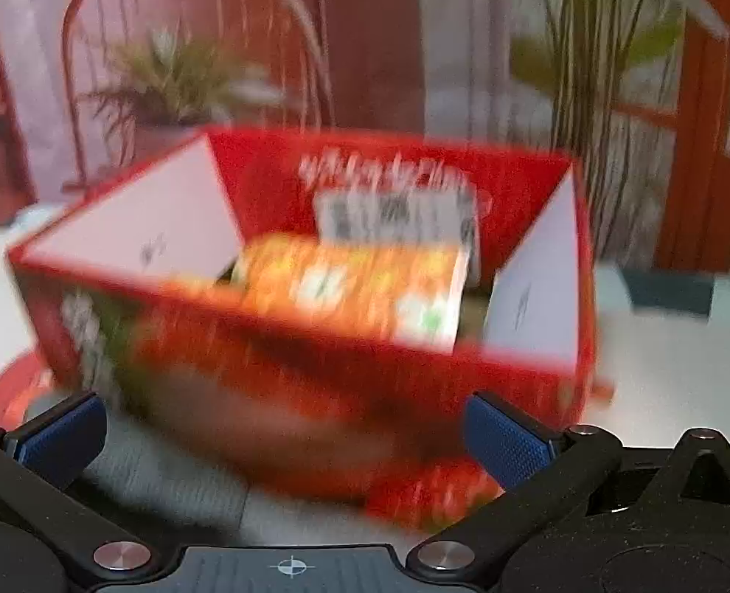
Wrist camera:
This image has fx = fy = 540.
the orange patterned packet at x=356, y=296 or the point at x=279, y=106 in front ... the orange patterned packet at x=356, y=296
estimated 3D distance, the point at x=675, y=279 to the orange patterned packet at x=356, y=296 ... 33.4 cm
the red box at x=312, y=325 depth estimate ... 20.9 cm
the point at x=629, y=98 range from camera ... 49.6 cm
d(the point at x=629, y=98, the red box at x=312, y=325) ... 46.4 cm
depth reading for the point at x=291, y=76 ... 59.6 cm
how much farther the point at x=202, y=34 is than the point at x=619, y=53 ... 11.5 cm
